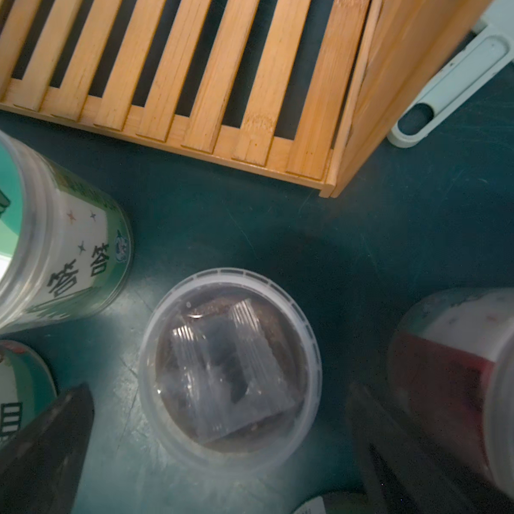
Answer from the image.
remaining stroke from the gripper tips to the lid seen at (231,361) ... 0.7 in
